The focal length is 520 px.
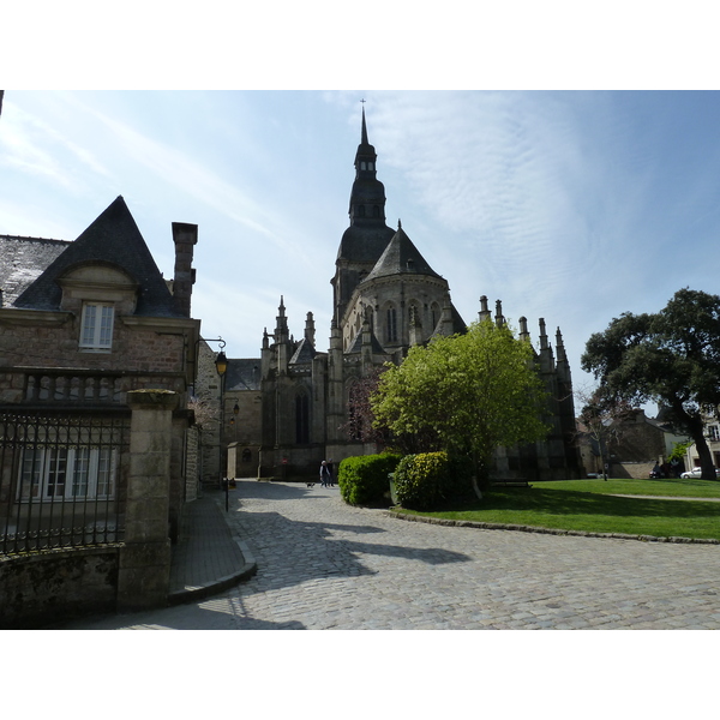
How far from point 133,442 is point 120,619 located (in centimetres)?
206

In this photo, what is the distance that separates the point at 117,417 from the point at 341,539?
17.4ft

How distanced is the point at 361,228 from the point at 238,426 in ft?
91.1

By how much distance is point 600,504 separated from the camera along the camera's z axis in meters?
17.0

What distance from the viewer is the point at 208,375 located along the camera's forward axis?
34.0 m

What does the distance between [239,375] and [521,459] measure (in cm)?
3077

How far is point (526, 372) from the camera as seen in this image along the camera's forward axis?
19.7 m

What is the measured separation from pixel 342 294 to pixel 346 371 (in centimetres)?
2043

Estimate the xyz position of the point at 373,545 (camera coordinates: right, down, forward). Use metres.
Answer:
(0.27, 3.67, 10.28)

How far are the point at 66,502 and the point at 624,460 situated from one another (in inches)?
2276

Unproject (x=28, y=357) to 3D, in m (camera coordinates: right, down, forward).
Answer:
(-7.60, -0.07, 11.89)

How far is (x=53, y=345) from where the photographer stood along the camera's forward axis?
1212cm

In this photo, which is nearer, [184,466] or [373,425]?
[184,466]

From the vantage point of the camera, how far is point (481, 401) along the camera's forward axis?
18703 mm

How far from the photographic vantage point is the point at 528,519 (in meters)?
13.3

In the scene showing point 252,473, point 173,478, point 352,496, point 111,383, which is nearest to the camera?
point 111,383

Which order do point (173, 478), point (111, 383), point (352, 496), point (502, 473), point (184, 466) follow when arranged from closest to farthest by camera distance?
point (111, 383), point (173, 478), point (184, 466), point (352, 496), point (502, 473)

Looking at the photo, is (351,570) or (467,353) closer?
(351,570)

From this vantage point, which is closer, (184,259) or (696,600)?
(696,600)

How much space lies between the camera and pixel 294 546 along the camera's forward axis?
10.4m

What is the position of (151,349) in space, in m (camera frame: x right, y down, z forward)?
(-5.03, -0.25, 12.55)

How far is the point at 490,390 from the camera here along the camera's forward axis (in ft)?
62.2

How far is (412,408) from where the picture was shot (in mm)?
19391
